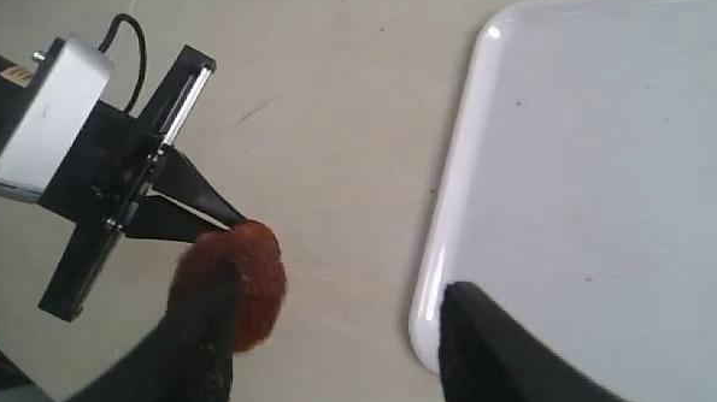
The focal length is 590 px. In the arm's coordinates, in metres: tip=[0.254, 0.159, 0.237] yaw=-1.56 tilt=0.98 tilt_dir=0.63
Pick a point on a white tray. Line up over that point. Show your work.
White tray: at (576, 206)
Going straight down, the gripper lands at: (655, 381)
Error right in the image ~ -0.026 m
Error up in the image ~ 0.100 m
Image right, in the arm's axes = (cos(yaw), sin(yaw)) = (cos(-1.56), sin(-1.56)) = (0.011, -1.000)
Image up, in the arm's axes = (-sin(yaw), cos(yaw)) = (1.000, 0.011)
Move = error right * image right + error up * image up = -0.026 * (0.011, -1.000) + 0.100 * (1.000, 0.011) = (0.100, 0.027) m
Target = tip + move = (0.254, 0.159) + (0.100, 0.027) = (0.354, 0.186) m
Length of the move = sqrt(0.100**2 + 0.027**2) = 0.104 m
Lined up before the move (within 0.02 m)? 0.104 >= 0.02, so no
